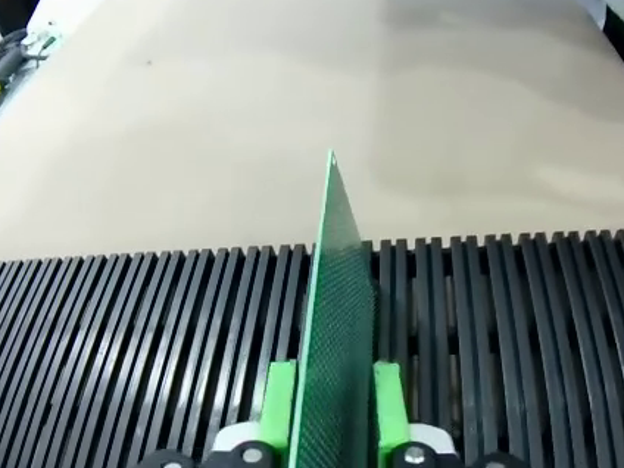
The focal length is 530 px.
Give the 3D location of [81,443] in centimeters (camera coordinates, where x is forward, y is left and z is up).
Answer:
(19.8, 9.9, -8.9)

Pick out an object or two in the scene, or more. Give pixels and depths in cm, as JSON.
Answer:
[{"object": "rack", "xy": [77, 371], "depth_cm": 22.3}, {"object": "upright PCB", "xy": [333, 327], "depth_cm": 15.0}]

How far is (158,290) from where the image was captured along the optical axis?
24.9 centimetres

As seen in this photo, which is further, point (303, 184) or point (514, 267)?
point (303, 184)

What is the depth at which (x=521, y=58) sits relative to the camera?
361 millimetres

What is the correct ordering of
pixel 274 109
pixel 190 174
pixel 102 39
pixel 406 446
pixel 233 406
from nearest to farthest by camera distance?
pixel 406 446 → pixel 233 406 → pixel 190 174 → pixel 274 109 → pixel 102 39

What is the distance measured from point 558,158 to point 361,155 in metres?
0.119

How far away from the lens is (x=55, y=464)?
0.636ft

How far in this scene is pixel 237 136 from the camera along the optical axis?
35.7cm

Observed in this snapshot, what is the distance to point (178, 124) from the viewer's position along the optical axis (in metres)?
0.385

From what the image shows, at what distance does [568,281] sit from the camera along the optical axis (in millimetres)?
203

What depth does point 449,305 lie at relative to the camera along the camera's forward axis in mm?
214

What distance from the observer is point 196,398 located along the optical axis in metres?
0.203

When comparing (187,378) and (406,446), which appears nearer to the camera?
(406,446)

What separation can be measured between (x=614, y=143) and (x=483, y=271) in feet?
0.472

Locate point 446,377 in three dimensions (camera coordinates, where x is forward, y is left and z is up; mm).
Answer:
(189, -51, -54)

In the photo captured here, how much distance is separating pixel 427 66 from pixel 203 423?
0.294 meters

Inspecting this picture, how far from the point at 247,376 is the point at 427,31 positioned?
32.5cm
